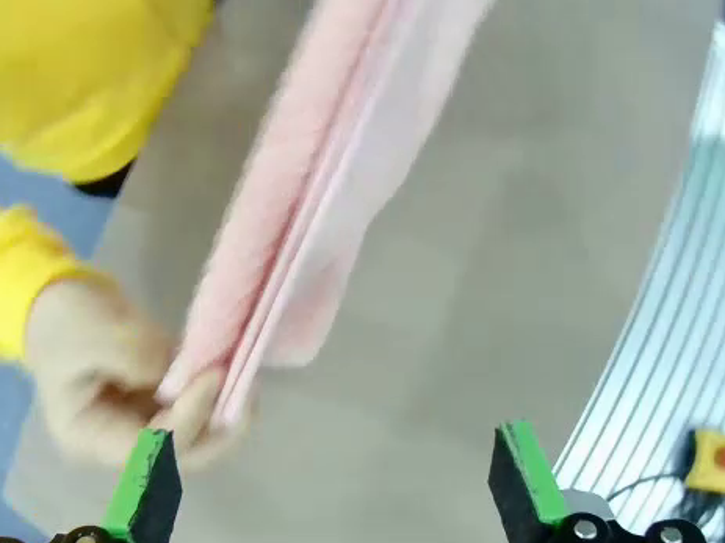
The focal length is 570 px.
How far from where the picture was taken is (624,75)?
611mm

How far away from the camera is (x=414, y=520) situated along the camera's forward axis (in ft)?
1.947

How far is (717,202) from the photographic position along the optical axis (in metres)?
0.727

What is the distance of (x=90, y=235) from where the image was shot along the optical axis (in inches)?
62.29

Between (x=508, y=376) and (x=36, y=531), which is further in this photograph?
(x=36, y=531)

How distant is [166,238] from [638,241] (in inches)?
21.50

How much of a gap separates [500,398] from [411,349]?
0.367 feet

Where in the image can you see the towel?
[339, 179]

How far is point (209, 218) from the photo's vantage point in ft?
2.098

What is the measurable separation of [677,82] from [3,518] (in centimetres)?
215.4

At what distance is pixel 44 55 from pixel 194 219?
260 millimetres

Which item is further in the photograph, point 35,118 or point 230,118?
point 230,118

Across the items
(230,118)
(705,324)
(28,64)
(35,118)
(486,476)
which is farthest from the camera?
(705,324)

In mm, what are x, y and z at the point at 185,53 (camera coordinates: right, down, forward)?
(-218, -272, 649)

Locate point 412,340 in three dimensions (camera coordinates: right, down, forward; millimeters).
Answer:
(54, 74, 610)

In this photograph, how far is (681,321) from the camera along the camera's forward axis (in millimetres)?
721

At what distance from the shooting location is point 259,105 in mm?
644

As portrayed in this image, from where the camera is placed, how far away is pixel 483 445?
0.594 meters
